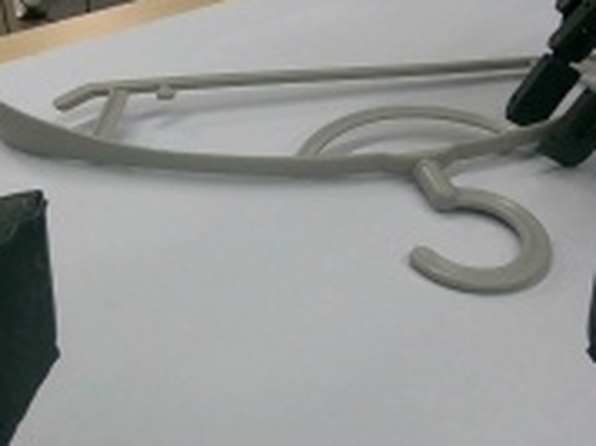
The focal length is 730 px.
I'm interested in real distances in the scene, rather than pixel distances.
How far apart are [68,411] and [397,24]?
38.1 centimetres

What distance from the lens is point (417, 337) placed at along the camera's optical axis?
271 mm

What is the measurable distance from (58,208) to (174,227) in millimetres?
58

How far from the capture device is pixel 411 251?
0.306 meters

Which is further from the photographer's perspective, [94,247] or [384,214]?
[384,214]

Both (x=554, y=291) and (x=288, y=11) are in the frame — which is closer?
(x=554, y=291)

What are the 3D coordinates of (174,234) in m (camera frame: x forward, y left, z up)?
(0.316, 0.054, -0.005)

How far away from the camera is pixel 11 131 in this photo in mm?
359

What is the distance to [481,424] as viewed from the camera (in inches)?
9.48

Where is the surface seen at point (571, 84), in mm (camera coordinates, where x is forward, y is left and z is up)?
(382, -143, 73)

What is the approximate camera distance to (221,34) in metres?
0.501

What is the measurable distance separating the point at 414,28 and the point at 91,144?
268mm

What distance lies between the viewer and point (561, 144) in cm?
35.9

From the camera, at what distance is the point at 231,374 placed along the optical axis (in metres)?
0.254

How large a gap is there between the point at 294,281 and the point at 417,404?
0.073 meters

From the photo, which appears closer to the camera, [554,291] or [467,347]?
[467,347]

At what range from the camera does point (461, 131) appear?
39.8 cm

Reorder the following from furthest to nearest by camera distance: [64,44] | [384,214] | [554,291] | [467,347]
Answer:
[64,44], [384,214], [554,291], [467,347]

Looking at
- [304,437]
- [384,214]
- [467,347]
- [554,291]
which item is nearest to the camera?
[304,437]

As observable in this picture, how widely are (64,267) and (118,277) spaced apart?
2.4 cm

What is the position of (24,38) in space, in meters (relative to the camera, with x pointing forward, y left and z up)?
(0.538, 0.210, 0.142)

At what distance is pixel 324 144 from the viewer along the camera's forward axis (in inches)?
14.33

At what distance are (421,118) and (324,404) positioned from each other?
0.193 m
